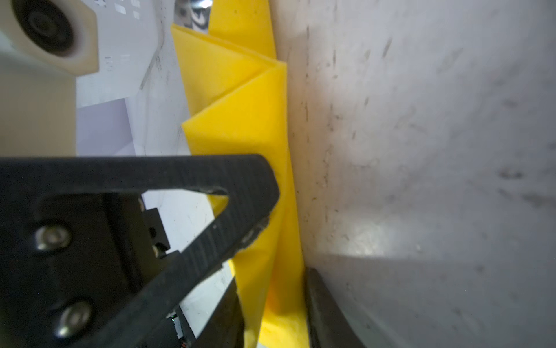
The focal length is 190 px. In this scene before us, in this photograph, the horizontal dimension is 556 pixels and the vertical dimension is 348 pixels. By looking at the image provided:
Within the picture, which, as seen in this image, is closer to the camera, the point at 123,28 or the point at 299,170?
the point at 299,170

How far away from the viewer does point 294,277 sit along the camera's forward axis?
0.298ft

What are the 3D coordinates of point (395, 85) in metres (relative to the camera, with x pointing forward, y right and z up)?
(0.057, 0.035, 0.023)

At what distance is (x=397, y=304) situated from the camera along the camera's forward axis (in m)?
0.067

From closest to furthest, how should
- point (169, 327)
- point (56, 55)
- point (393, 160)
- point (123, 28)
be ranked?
point (393, 160), point (56, 55), point (123, 28), point (169, 327)

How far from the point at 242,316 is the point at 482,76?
10.2 centimetres

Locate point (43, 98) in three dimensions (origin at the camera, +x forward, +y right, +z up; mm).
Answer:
(81, -96, 27)

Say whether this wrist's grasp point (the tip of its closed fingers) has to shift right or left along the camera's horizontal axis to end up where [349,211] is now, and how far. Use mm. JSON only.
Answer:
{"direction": "right", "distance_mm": 30}

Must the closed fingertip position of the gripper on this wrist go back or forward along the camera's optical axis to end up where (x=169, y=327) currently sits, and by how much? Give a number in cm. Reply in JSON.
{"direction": "forward", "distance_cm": 27.8}

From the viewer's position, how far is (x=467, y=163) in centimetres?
4.9

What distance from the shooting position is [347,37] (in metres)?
0.064

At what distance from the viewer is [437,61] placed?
1.94 inches

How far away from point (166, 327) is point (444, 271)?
0.477 meters

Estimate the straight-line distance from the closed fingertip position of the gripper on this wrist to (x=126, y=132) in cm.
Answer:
66.3

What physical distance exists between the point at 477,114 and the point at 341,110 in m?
0.035

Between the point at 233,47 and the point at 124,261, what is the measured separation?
3.34 inches

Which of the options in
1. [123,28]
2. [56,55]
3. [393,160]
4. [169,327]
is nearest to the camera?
[393,160]

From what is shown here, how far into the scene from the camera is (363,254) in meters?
0.074

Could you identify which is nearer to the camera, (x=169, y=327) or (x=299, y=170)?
(x=299, y=170)

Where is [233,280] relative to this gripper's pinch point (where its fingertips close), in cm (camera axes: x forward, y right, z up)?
(-1.1, -1.7, 0.6)

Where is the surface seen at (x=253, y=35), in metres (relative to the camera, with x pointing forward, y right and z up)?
(0.079, -0.008, 0.050)

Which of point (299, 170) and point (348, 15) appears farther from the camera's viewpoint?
point (299, 170)

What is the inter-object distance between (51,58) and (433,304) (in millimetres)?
165

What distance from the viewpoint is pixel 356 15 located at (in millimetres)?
61

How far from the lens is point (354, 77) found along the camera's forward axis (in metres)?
0.064

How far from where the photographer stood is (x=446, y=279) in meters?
0.056
